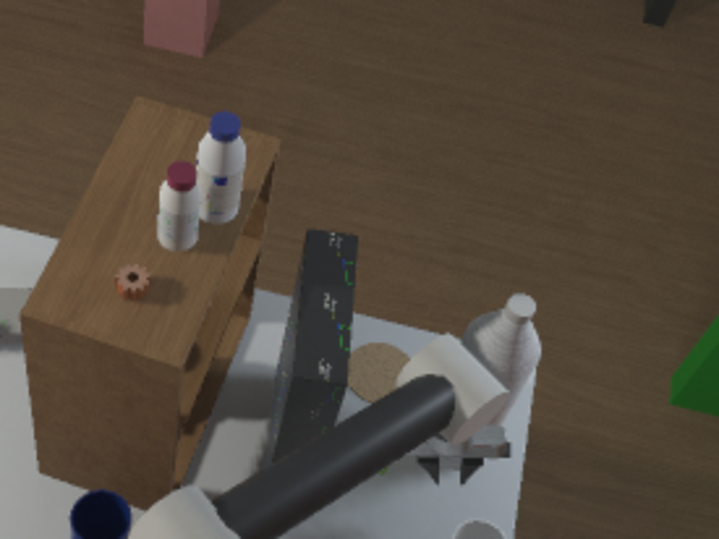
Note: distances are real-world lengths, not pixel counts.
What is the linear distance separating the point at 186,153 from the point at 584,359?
1717mm

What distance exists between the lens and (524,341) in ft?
4.49

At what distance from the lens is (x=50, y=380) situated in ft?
4.15

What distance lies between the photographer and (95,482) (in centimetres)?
143.2

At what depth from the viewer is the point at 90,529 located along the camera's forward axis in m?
1.41

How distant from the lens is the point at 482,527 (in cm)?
144.5

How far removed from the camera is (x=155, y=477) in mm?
1373

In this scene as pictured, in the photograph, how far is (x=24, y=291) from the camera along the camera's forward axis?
1.58 meters

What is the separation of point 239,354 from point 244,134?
36.5 cm

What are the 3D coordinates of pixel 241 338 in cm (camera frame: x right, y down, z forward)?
(-15.9, 9.3, 163.0)

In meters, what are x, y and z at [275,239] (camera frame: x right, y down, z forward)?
(-0.203, -0.074, 2.928)

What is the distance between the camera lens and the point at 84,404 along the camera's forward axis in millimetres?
1284
